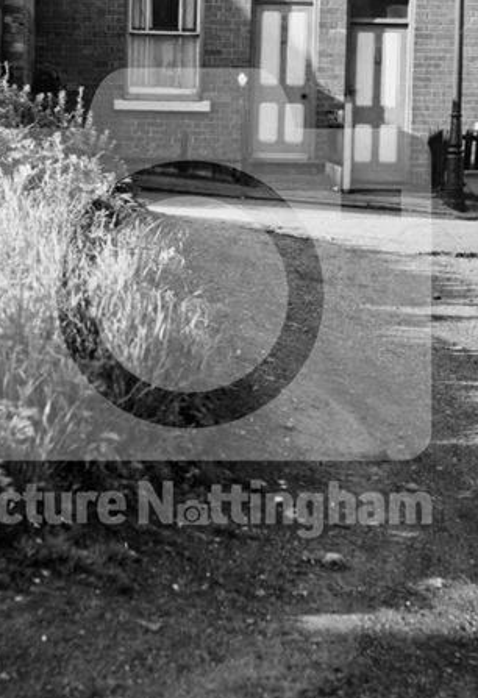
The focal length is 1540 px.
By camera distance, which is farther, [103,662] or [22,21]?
[22,21]

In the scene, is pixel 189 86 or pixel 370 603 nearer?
pixel 370 603

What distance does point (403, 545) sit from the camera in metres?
6.17

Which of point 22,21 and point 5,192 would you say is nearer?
point 5,192

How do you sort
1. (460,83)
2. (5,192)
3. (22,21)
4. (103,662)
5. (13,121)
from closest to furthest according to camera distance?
(103,662) < (5,192) < (13,121) < (22,21) < (460,83)

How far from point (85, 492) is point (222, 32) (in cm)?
1751

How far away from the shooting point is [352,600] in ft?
18.1

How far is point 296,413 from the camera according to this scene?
24.5 feet

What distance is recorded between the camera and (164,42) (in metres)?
22.5

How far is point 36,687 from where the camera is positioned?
14.7 feet

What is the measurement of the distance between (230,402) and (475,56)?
16552mm

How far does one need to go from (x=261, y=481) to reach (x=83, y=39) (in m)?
16.8

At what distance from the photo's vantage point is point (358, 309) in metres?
10.6

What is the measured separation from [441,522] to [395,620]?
119 cm

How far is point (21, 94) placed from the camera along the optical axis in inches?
442

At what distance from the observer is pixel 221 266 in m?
10.4

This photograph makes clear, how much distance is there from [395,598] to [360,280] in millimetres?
6372

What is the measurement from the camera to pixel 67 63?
22.4 metres

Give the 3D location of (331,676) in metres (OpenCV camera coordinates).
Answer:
(0.29, 1.02, 4.84)

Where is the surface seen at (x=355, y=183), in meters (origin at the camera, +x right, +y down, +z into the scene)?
(1.60, -2.28, 21.22)

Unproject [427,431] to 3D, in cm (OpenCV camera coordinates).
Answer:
(95, 42, 783)

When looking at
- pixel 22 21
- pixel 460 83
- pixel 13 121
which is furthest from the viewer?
pixel 460 83

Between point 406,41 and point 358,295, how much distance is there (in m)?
12.4
